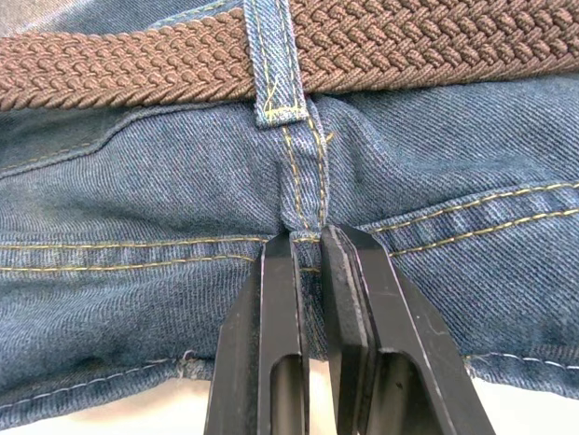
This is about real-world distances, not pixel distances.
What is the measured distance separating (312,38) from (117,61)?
0.190 feet

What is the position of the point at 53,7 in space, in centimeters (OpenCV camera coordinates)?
(-9.2, -8.1, 13.8)

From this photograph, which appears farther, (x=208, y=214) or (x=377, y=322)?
(x=208, y=214)

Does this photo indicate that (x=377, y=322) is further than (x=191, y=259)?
No

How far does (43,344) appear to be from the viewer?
9.5 cm

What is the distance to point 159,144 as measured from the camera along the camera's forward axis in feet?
0.335

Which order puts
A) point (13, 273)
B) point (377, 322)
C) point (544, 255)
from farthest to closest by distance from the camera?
point (13, 273) → point (544, 255) → point (377, 322)

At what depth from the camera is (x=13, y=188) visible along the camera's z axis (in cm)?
11.4

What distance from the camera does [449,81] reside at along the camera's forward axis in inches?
3.85

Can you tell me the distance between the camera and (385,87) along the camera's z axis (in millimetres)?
99

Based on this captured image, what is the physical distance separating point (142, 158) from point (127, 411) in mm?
76

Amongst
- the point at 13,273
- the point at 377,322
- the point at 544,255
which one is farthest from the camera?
the point at 13,273

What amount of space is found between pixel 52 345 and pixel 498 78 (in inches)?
5.48

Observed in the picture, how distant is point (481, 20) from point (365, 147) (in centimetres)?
4.6

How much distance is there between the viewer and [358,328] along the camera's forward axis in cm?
6.3

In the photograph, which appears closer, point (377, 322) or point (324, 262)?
point (377, 322)

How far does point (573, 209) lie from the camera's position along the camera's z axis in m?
0.084

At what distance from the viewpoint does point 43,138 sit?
0.379 ft

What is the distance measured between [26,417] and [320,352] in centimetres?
8.2

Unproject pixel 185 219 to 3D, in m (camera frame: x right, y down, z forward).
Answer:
(-0.029, 0.000, 0.101)

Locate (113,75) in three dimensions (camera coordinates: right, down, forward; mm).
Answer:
(-52, -42, 105)

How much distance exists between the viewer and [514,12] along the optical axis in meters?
0.093

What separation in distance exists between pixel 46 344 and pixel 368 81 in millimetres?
111
